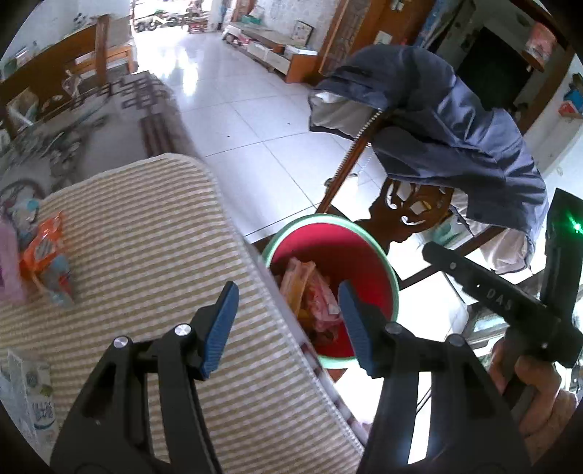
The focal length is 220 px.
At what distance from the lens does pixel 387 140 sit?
424mm

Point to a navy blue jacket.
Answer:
(448, 135)

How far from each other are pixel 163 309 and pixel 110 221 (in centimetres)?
13.1

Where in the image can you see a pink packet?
(7, 266)

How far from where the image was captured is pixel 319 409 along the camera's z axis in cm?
16.5

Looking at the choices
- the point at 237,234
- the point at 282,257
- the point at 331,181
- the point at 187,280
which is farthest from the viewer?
the point at 331,181

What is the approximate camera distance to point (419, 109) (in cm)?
33.1

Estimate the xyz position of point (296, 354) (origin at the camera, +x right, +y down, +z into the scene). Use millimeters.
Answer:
(7, 121, 193)

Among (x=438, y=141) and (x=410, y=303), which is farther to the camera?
(x=410, y=303)

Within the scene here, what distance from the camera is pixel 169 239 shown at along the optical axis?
0.219 metres

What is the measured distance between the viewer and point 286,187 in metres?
1.308

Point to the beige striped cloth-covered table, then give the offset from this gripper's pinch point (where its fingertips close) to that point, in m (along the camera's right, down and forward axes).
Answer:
[146, 233], offset (-0.161, -0.029, 0.084)

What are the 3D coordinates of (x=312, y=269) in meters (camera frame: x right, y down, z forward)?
(0.047, 0.083, 0.457)

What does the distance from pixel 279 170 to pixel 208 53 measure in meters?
2.503

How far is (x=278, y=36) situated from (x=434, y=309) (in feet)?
10.690

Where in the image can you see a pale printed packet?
[33,397]

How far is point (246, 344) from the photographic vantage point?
188 mm

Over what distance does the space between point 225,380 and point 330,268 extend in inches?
14.34

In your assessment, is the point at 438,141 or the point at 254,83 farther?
the point at 254,83

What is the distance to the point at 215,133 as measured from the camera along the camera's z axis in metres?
1.404

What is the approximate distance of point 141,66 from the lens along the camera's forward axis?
1800 mm

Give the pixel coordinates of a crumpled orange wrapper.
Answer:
(44, 248)
